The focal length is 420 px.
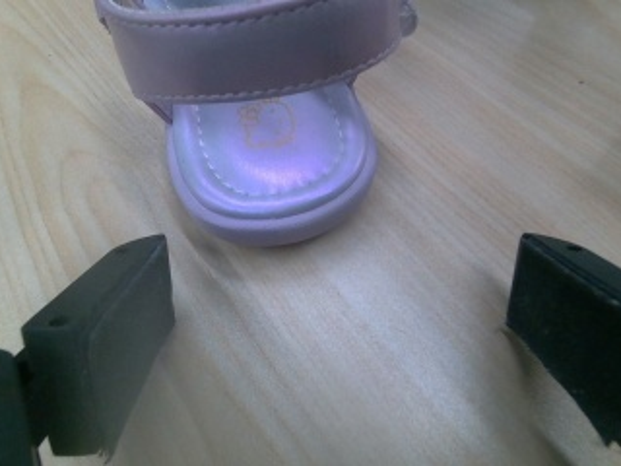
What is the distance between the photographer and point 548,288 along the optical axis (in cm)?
7.6

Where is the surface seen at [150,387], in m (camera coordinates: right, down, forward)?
(-0.036, 0.035, 0.095)

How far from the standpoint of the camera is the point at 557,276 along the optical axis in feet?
0.243

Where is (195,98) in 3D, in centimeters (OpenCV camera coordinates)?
(-2.1, -2.4, 7.5)

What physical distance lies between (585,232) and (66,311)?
0.122 metres

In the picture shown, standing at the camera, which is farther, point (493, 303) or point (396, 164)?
point (396, 164)

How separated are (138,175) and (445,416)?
0.337 ft

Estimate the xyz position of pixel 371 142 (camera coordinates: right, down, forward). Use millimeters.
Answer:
(16, -24, 112)

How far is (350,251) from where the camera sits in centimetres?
11.1

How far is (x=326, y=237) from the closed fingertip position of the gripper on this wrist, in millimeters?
6

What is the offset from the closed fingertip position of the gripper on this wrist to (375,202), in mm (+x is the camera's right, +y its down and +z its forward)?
(11, -15, 6)

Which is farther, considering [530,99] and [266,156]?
[530,99]

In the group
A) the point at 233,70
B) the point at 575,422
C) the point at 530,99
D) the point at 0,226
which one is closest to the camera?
the point at 233,70

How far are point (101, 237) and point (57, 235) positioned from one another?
12 mm

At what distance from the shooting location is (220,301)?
104 mm

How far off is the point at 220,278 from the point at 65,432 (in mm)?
52

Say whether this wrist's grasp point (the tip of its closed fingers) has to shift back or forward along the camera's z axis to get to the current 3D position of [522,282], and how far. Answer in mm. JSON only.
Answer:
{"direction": "back", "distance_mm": 29}

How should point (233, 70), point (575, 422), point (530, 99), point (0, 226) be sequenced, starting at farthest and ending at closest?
point (530, 99) > point (0, 226) > point (575, 422) > point (233, 70)

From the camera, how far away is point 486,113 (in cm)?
13.5

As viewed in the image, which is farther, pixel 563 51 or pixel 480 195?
pixel 563 51

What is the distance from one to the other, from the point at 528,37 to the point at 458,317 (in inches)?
4.41

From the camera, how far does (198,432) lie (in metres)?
0.091

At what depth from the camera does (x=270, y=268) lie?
0.109 metres

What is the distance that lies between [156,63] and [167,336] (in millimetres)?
59

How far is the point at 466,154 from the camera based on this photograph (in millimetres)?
127

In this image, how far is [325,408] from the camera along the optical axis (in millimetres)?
93

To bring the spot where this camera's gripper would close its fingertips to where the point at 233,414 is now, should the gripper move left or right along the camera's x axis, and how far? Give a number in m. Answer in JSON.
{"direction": "left", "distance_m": 0.024}
